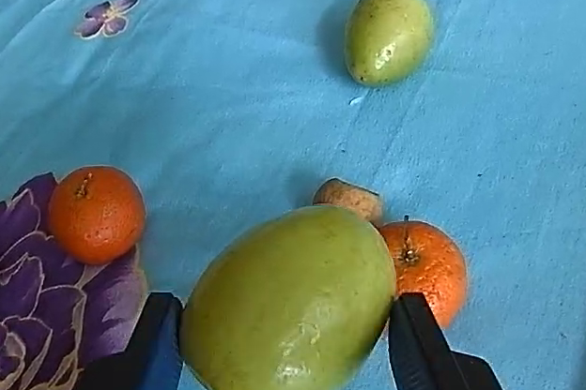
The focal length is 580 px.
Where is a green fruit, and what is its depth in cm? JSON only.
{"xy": [285, 312], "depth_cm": 10.1}
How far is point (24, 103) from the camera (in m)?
0.299
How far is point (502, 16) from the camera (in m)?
0.248
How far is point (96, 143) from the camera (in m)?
0.260
